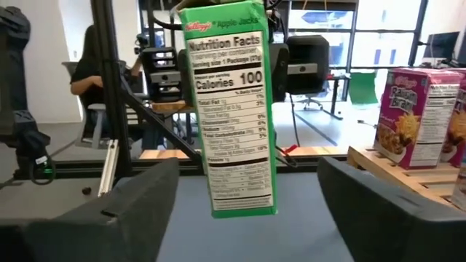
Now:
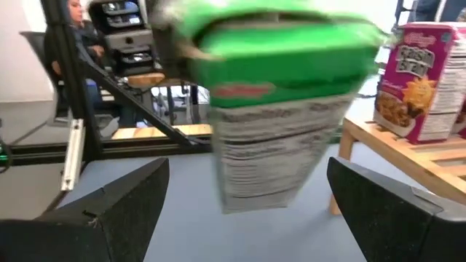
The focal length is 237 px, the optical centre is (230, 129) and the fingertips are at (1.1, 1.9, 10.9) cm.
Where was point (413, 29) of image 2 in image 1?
[401, 73]
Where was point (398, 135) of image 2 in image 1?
[394, 161]
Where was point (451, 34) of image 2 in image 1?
[427, 79]
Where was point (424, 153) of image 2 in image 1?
[414, 176]
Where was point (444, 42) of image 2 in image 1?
[423, 85]
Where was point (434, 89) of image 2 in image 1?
[418, 122]
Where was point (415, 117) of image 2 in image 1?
[406, 146]
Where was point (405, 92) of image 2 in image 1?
[397, 124]
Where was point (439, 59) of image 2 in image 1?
[421, 98]
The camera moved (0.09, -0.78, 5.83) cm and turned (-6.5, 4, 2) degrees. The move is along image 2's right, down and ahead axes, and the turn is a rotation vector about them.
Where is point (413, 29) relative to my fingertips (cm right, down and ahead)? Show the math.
Match in image 1: (401, 73)
Lens distortion: small
Without the rotation = (401, 73) rotated by (6.5, -4, -2) degrees = (380, 41)
Shift in x = 380 − 413 = -33 px
Pixels from centre = 380 − 230 = 150 px
Depth = (focal length × move right − pixels from centre × move ahead) ÷ shift = (237 × 0.09 − 150 × 5.83) ÷ (-33) = (21.33 − 874.5) ÷ (-33) = -853.17 ÷ (-33) = 25.9 cm
Right of the camera ≈ 20.4 cm
Down from the camera ≈ -11.1 cm
Offset = (right, down, depth) − fingertips = (20.4, -11.1, 25.9) − (1.1, 1.9, 10.9) = (19.3, -13.0, 15.0) cm
If I closed now, would that point be between the fingertips? no
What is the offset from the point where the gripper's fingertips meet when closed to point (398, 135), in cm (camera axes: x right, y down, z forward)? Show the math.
Match in image 1: (394, 161)
Lens distortion: small
Without the rotation = (394, 161) rotated by (6.5, -4, -2) degrees = (370, 128)
Shift in x = 370 − 398 = -28 px
Pixels from centre = 370 − 230 = 140 px
Depth = (focal length × move right − pixels from centre × move ahead) ÷ shift = (237 × 0.09 − 140 × 5.83) ÷ (-28) = (21.33 − 816.2) ÷ (-28) = -794.87 ÷ (-28) = 28.4 cm
Right of the camera ≈ 20.4 cm
Down from the camera ≈ 0.6 cm
Offset = (right, down, depth) − fingertips = (20.4, 0.6, 28.4) − (1.1, 1.9, 10.9) = (19.3, -1.3, 17.5) cm
If I closed now, would that point be between the fingertips? no
